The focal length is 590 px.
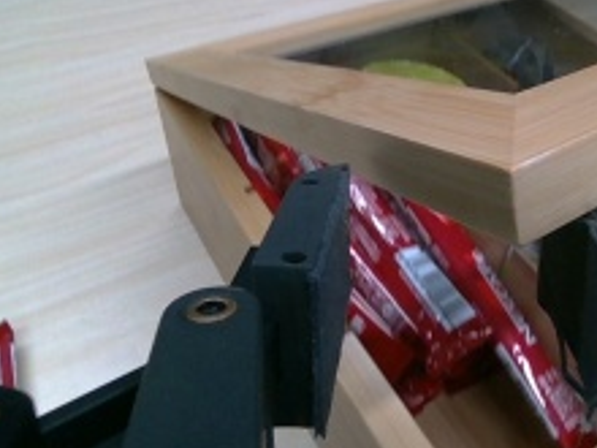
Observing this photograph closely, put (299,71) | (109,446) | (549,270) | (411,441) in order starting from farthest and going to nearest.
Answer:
(299,71) → (411,441) → (549,270) → (109,446)

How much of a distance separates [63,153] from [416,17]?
21.0 cm

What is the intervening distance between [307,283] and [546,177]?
0.04 metres

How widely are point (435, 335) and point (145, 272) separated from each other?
0.15m

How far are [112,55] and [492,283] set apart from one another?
0.32 m

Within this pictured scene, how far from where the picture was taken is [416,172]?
0.316 ft

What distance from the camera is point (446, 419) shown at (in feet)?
0.75

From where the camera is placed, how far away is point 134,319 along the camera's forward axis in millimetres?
278

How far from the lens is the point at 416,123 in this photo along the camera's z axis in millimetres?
100

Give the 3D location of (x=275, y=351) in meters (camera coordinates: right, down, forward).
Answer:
(-0.003, 0.016, 0.078)

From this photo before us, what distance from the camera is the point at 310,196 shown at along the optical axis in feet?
0.31

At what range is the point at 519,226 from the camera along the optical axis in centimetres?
7.9

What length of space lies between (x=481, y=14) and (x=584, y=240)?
0.819 feet

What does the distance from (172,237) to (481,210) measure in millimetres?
240

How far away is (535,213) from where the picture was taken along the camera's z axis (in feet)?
0.26

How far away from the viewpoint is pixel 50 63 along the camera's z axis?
415 millimetres

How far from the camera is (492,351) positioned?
211mm

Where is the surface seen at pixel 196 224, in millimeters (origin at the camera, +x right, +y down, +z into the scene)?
(-48, 0, 303)

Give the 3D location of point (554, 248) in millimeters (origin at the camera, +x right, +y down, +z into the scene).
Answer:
(42, 4, 91)

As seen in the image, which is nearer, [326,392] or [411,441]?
[326,392]

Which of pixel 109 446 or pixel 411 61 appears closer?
pixel 109 446

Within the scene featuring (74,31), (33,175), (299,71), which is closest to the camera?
(299,71)

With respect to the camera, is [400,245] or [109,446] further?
[400,245]
